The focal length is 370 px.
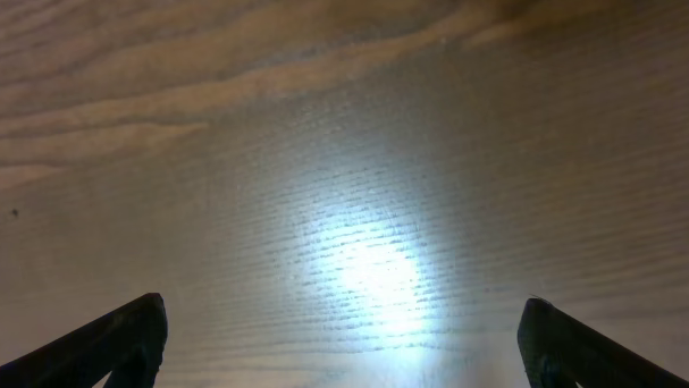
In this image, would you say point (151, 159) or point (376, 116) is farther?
point (151, 159)

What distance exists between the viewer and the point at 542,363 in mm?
86

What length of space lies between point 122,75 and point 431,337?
23.7 centimetres

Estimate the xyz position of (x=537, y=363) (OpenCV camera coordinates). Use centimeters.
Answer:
(4.6, 4.1, 8.8)

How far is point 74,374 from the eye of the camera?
65 mm

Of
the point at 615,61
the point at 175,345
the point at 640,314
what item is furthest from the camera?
the point at 175,345

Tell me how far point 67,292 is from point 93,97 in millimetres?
150

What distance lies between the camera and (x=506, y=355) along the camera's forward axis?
0.226m

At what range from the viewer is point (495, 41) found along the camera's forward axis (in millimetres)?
167

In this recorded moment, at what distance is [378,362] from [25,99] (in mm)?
271

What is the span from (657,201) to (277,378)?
9.95 inches

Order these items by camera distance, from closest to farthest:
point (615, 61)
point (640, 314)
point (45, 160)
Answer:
point (615, 61)
point (640, 314)
point (45, 160)

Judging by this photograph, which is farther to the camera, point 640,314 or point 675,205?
point 640,314

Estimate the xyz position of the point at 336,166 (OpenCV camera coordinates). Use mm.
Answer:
(-4, -15, 200)

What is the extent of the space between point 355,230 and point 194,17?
0.460 ft

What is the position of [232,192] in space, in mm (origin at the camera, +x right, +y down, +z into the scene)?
(-66, -1, 215)

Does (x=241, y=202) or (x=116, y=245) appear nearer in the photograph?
(x=241, y=202)

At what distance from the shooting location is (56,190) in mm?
234

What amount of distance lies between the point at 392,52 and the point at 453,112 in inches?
1.65

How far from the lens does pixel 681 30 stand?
0.509 ft

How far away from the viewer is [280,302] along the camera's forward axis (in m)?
0.238

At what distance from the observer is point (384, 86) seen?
182 millimetres

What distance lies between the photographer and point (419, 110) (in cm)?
18.3
